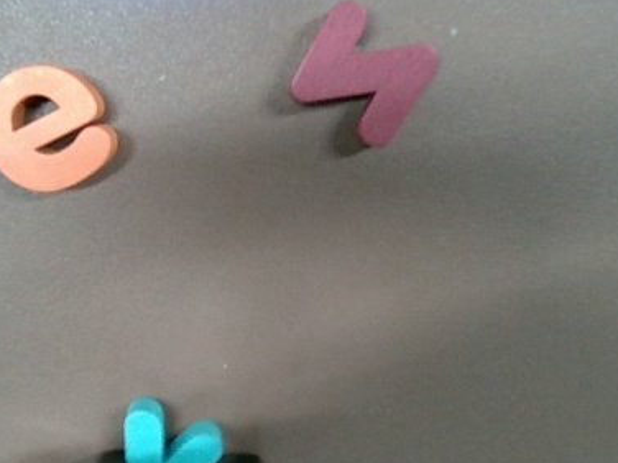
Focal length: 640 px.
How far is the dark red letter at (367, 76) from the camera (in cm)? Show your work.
Physical size ≈ 2.4 cm
Edge pixels: (313, 44), (415, 105)
Apparent size = √((415 − 313)² + (105 − 44)²) = 119 px
Depth = focal length × physical size ÷ apparent size = 640 × 2.4 ÷ 119 = 12.9 cm
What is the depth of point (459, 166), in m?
0.141
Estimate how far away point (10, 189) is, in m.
0.142
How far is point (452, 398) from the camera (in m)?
0.154
